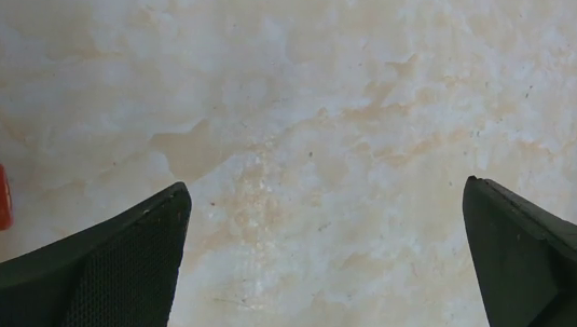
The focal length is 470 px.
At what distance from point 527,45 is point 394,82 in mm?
143

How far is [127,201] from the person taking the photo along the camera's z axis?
23.2cm

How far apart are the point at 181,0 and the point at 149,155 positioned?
0.079 metres

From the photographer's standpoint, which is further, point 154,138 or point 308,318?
point 308,318

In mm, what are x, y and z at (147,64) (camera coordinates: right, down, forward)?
(-68, -48, 230)

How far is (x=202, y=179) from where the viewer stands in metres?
0.247

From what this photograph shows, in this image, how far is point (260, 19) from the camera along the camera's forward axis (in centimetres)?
25.3

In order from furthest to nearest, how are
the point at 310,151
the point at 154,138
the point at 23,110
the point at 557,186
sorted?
the point at 557,186 > the point at 310,151 > the point at 154,138 > the point at 23,110

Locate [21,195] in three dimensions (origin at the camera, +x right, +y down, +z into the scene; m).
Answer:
(-0.114, 0.013, 0.213)

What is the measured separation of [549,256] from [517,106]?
301 millimetres

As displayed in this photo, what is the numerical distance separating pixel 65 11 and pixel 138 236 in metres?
0.148

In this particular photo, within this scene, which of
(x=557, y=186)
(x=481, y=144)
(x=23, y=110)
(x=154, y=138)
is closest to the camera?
(x=23, y=110)

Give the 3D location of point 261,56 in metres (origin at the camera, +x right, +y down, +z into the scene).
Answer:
(-0.014, -0.059, 0.255)

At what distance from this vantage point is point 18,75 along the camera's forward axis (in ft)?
0.682

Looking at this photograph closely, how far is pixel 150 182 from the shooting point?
0.773 ft

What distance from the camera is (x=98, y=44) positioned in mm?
220

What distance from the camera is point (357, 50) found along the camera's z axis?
282 mm

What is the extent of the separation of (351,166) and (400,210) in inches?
2.01

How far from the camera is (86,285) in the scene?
90 mm

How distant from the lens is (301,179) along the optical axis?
0.272 meters

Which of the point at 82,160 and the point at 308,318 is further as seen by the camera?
the point at 308,318

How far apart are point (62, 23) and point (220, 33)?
72mm

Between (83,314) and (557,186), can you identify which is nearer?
(83,314)
